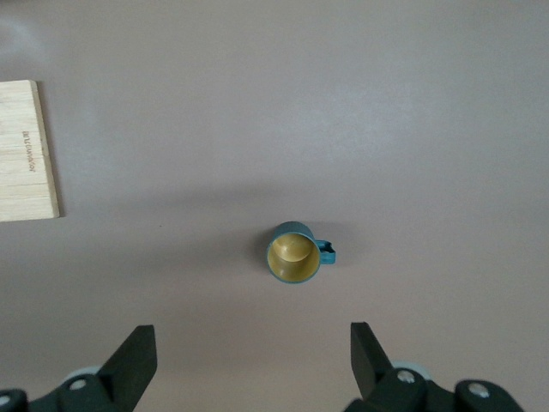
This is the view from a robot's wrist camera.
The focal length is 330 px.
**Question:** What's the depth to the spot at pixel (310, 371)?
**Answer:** around 62.8 centimetres

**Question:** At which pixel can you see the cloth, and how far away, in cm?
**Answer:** not in this picture

